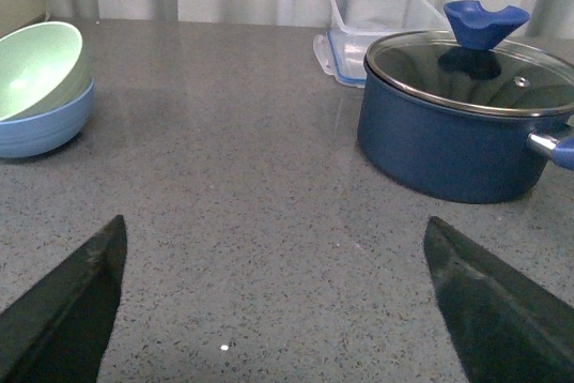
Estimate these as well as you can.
Going 0.5 m along the direction the fingers point: short of the blue bowl near (37, 134) still?

No.

What's the sideways correction so the jaws line up with the green bowl near (33, 72)? Round it.

Left 0.22 m.

Tell me which way, left or right, the TCP should go for the blue bowl near (37, 134).

Left.

remaining end effector advance to the green bowl near (33, 72)? Round it.

Roughly 0.34 m.

